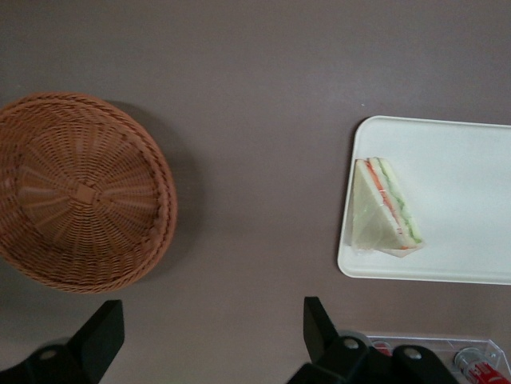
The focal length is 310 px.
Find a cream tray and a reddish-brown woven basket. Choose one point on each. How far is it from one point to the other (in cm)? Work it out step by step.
Cream tray: pixel (463, 201), depth ≈ 50.1 cm
Reddish-brown woven basket: pixel (81, 193), depth ≈ 47.1 cm
Difference in the image plane ≈ 60.5 cm
Depth difference = 50.1 − 47.1 = 3.0 cm
Straight-line distance = √(difference in the image plane² + depth difference²) = √(60.5² + 3.0²) = 60.6 cm
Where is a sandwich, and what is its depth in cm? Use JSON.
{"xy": [383, 208], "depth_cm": 42.5}
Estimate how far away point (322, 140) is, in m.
0.474
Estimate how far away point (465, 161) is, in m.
0.485
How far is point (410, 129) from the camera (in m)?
0.470
